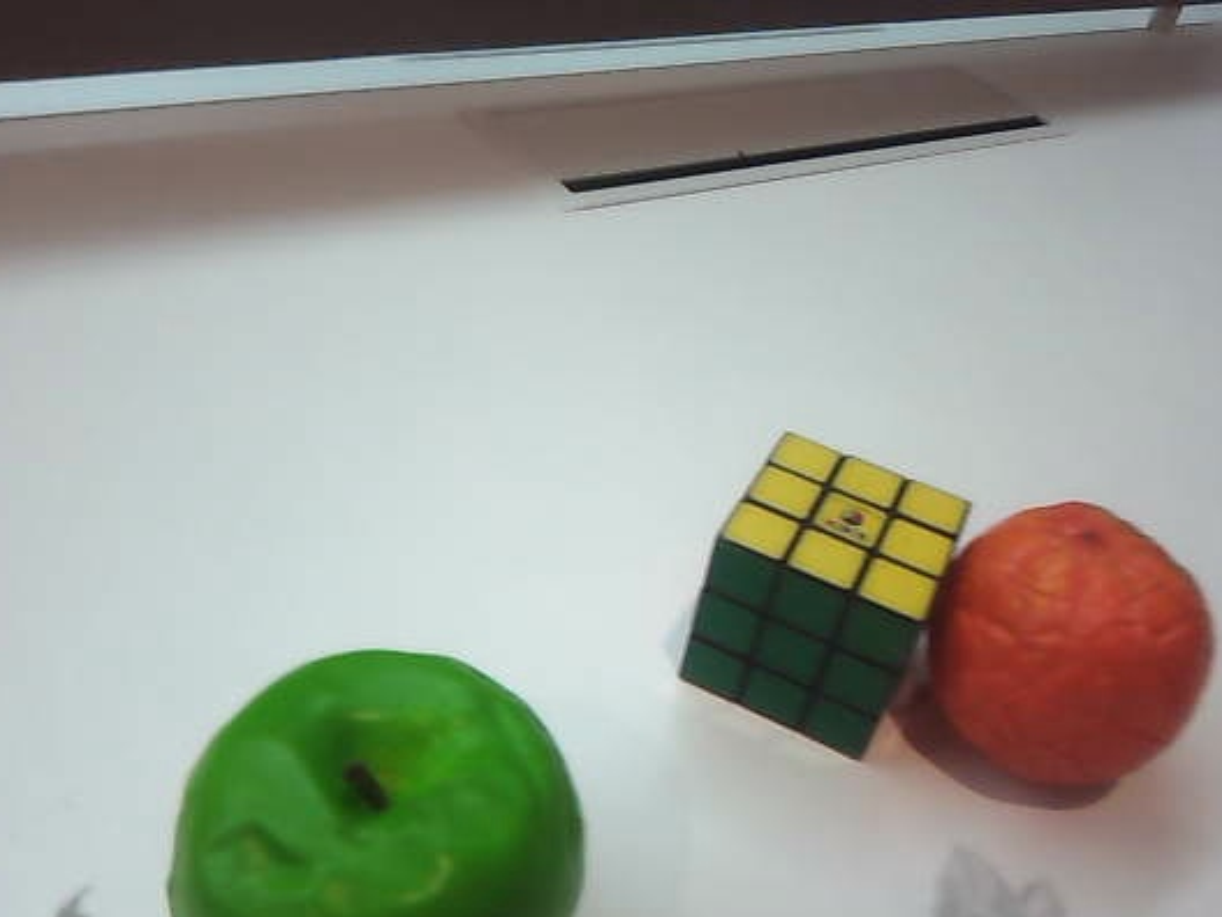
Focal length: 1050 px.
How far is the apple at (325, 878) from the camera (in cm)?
19.1
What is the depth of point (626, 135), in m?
0.586
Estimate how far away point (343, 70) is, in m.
0.572
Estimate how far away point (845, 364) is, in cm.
45.0
